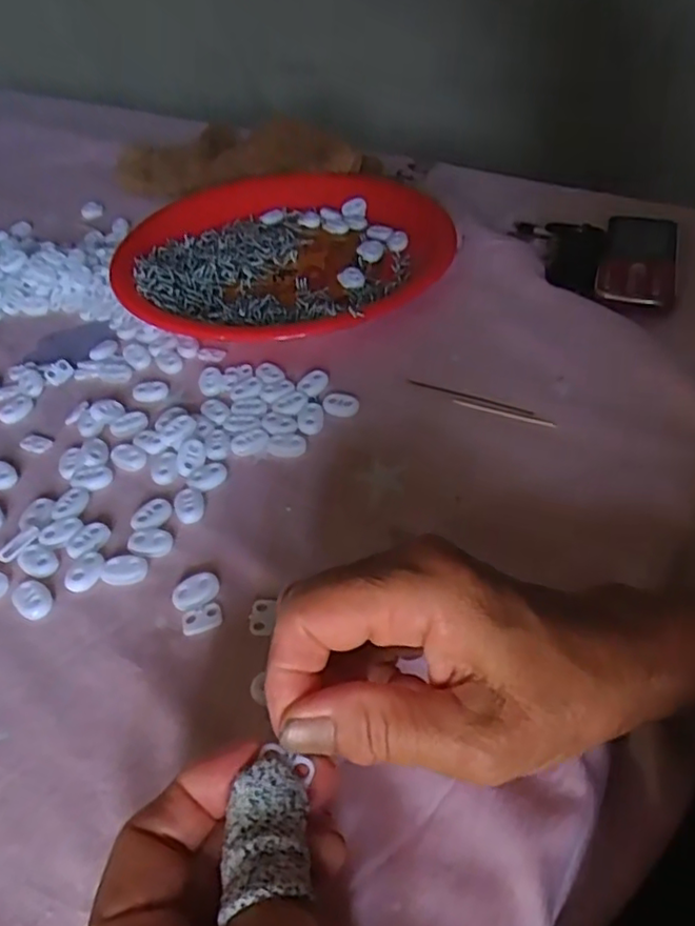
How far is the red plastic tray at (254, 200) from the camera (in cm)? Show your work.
Endpoints: (110, 274), (457, 239)
Real span ≈ 27.3 cm
Span in pixels = √((457 - 110)² + (274 - 239)²) = 349 px
Focal length ≈ 680 px
Depth = focal length × real span / span in pixels = 680 × 27.3 / 349 = 53.2 cm
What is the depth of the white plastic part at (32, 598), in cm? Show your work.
Endpoints: (11, 600), (53, 600)
Real span ≈ 2.0 cm
Span in pixels = 53 - 11 = 42 px
Depth = focal length × real span / span in pixels = 680 × 2.0 / 42 = 32.4 cm
